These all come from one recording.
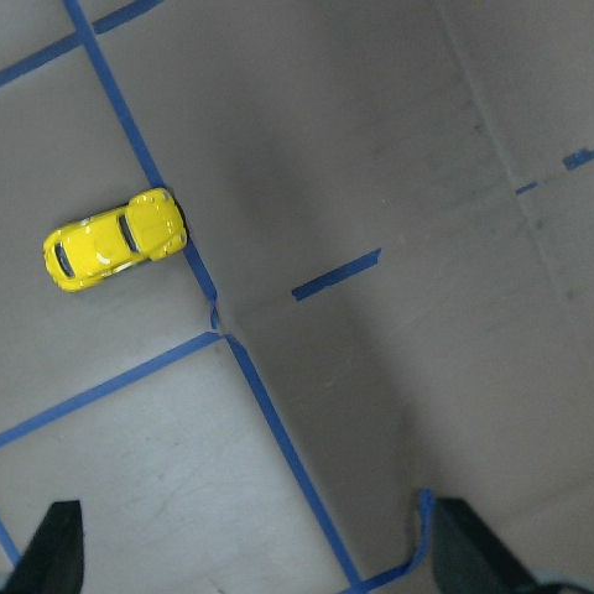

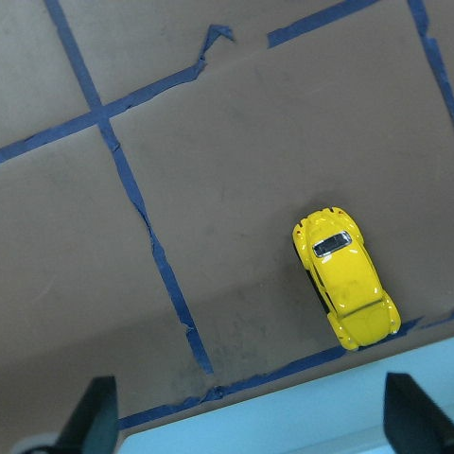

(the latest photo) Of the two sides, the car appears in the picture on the right.
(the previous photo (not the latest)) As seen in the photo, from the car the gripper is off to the right.
